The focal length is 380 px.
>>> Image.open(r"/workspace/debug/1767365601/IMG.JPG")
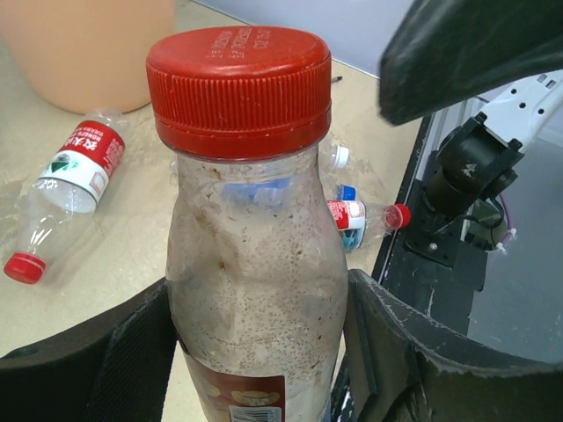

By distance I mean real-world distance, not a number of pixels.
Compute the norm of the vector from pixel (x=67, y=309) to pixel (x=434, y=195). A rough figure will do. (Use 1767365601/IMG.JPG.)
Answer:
roughly 0.46 meters
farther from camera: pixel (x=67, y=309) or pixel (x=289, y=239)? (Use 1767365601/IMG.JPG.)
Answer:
pixel (x=67, y=309)
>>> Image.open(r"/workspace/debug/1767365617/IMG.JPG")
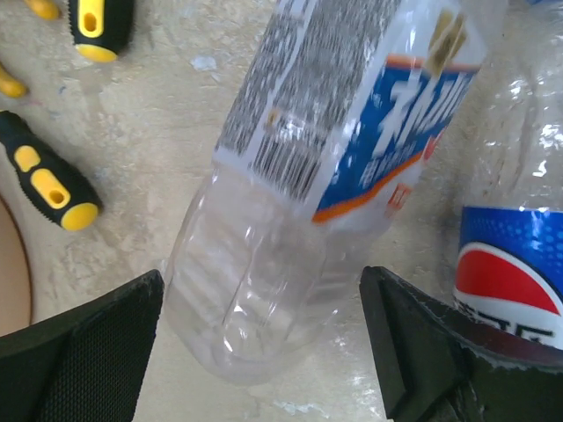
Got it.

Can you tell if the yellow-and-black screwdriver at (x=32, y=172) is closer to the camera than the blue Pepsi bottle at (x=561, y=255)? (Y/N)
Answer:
N
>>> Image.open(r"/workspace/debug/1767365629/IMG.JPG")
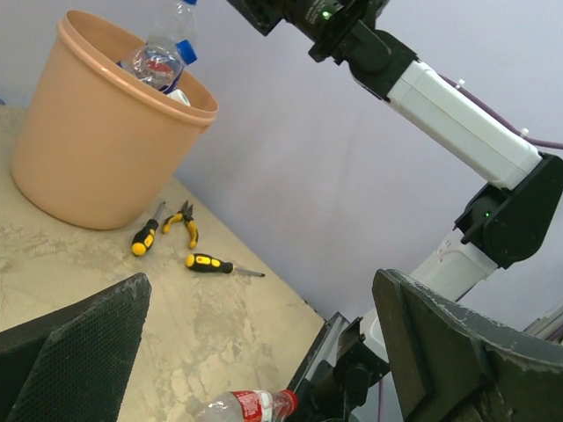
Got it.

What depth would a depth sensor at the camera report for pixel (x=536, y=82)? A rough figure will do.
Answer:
roughly 0.65 meters
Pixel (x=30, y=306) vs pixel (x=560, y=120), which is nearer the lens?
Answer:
pixel (x=30, y=306)
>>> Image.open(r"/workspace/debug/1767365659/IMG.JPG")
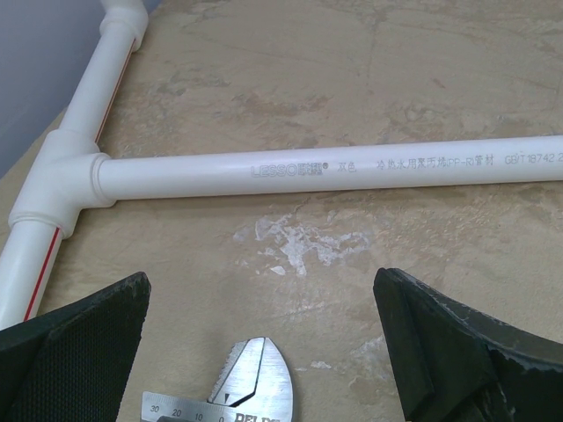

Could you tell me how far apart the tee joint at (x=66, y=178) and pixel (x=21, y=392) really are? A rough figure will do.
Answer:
roughly 0.18 meters
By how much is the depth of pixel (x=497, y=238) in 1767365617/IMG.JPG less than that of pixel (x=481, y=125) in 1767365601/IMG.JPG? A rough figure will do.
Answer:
0.31 meters
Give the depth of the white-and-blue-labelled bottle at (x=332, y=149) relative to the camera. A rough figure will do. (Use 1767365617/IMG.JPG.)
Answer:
roughly 0.11 meters
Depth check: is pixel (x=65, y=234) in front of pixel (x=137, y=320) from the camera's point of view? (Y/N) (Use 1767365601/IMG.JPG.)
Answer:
N
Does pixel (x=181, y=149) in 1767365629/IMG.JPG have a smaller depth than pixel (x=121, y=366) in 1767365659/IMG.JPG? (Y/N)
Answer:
N
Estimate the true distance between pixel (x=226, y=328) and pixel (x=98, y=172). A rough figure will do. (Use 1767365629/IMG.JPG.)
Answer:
roughly 0.30 meters
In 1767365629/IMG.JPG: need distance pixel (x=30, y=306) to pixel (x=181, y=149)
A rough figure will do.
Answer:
roughly 0.28 meters
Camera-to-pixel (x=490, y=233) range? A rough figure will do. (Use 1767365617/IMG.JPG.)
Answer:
roughly 0.11 meters
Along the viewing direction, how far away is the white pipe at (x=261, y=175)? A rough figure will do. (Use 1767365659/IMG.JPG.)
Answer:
roughly 0.22 meters
